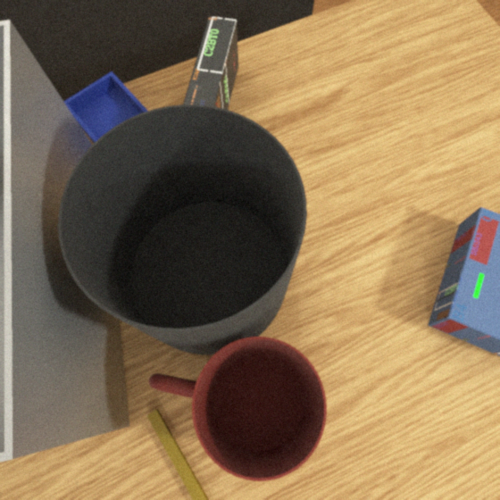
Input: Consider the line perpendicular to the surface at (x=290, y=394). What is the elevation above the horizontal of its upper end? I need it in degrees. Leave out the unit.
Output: 90
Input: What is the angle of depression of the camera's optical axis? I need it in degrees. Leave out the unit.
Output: 71
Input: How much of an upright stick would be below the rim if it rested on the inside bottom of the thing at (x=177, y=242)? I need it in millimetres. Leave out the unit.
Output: 131
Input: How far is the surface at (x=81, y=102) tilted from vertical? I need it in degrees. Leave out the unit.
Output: 1
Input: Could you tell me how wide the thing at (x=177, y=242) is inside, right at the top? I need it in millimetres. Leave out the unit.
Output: 134
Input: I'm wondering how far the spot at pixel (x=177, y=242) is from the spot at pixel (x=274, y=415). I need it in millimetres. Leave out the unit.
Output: 164
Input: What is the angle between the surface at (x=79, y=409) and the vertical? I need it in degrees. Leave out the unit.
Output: 0
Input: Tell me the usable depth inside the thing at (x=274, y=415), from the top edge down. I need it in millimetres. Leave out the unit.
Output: 85
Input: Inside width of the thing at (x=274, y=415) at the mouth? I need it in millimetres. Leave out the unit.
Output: 75
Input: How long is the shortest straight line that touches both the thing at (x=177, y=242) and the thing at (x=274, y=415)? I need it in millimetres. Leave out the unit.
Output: 4
